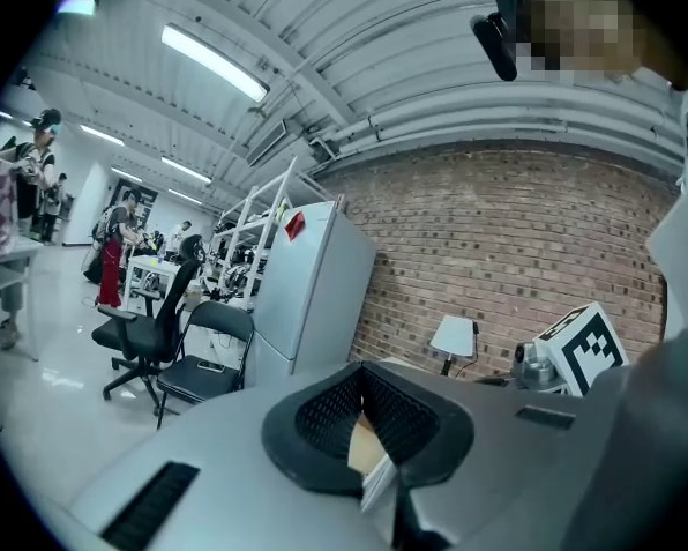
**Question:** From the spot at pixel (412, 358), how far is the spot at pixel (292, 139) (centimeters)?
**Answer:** 258.4 centimeters.

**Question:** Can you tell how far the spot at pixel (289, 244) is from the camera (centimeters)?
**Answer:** 103.6 centimeters.

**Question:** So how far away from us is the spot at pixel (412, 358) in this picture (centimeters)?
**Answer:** 99.7 centimeters.

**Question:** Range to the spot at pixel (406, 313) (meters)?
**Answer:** 1.100 meters.

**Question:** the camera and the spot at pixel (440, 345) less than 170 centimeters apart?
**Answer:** Yep.

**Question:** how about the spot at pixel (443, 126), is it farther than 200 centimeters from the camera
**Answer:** Nope.

